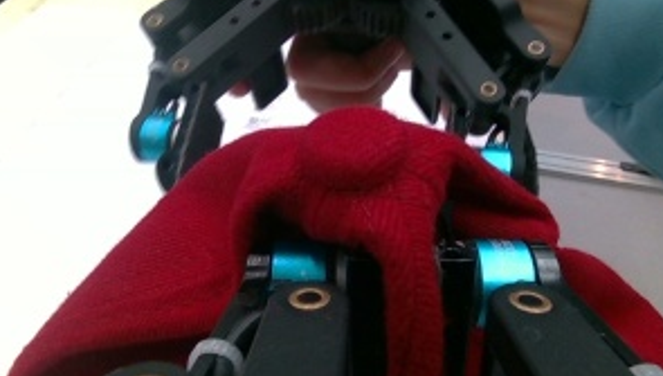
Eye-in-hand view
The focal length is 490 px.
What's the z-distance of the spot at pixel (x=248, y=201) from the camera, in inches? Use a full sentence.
In camera coordinates, the spot at pixel (x=248, y=201) has a depth of 3.4 inches.
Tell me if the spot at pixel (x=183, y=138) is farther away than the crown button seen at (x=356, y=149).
Yes.
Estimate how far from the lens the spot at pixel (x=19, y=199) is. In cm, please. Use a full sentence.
The spot at pixel (x=19, y=199) has a depth from the camera of 35.8 centimetres.
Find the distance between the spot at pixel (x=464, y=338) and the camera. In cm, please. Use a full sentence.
The camera is separated from the spot at pixel (x=464, y=338) by 8.6 centimetres.
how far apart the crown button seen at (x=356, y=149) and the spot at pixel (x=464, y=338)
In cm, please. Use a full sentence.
The distance separating the crown button seen at (x=356, y=149) and the spot at pixel (x=464, y=338) is roughly 3.9 centimetres.
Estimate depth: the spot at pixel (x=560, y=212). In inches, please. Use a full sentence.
The spot at pixel (x=560, y=212) lies at roughly 49.5 inches from the camera.
